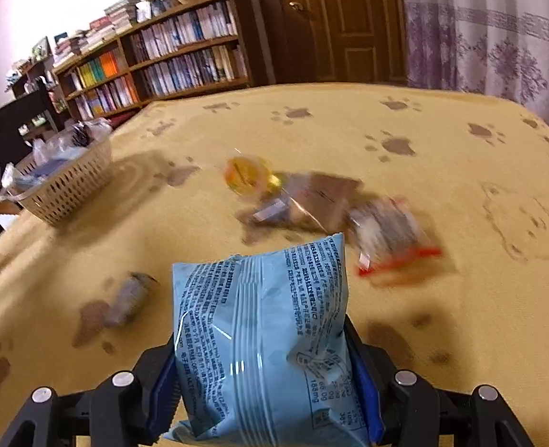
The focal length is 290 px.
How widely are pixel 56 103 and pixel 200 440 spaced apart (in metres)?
2.814

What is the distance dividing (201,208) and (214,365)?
7.97 inches

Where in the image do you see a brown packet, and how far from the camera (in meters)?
(315, 203), 0.215 meters

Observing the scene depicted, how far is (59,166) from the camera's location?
285 millimetres

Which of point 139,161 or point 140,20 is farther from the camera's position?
point 140,20

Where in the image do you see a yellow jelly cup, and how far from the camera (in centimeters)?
[246, 174], 25.1 centimeters

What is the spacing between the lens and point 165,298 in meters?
0.193

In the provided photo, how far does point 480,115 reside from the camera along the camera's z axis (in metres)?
0.339

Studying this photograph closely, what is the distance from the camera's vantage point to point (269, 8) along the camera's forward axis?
1.340 m

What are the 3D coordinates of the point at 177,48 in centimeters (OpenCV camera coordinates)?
(-56.2, -105.5, 145.6)

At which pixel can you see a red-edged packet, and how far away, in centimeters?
[391, 236], 17.0 centimeters

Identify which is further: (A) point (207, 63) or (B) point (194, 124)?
(A) point (207, 63)

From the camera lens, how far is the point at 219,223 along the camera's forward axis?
9.72 inches

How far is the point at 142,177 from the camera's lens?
0.343m

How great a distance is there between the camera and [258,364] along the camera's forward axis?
75 millimetres

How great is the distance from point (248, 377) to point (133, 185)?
322mm

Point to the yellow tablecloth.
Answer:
[482,289]

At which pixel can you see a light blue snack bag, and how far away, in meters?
(267,342), 0.080 meters

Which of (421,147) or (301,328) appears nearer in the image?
(301,328)

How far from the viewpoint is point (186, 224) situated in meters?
0.254

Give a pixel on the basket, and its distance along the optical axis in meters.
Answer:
[71, 184], 0.287 meters

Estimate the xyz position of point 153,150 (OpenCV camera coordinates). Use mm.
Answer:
(-176, -108, 394)

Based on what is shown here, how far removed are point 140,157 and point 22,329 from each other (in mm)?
284
